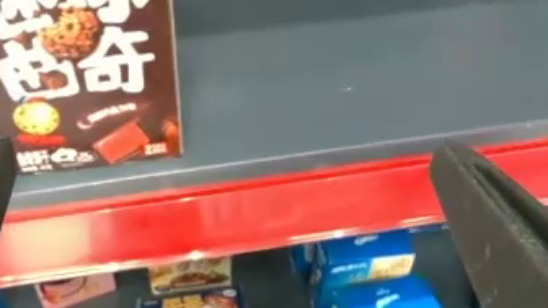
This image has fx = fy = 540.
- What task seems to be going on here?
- A gripper seems to be working at a shelf of packaged goods, perhaps picking or stocking them.
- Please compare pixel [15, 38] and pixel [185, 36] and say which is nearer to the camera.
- Between pixel [185, 36] and pixel [15, 38], the nearer to the camera turns out to be pixel [15, 38].
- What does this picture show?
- It shows a store-style shelf with a red front edge, a brown snack box on it, and more packages on the level below.
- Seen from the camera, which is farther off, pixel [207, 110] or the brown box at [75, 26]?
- In terms of distance to the camera, between pixel [207, 110] and the brown box at [75, 26] the larger belongs to pixel [207, 110].
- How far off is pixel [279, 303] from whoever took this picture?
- The distance between the camera and pixel [279, 303] comes out to 64 cm.
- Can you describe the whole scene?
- A grey shelf with a glossy red front edge runs across the view, mostly empty apart from a brown snack box with large white Chinese characters at the left. Below it, blue boxes and other colorful packages are partly visible. Dark gripper parts show at the left and right edges.
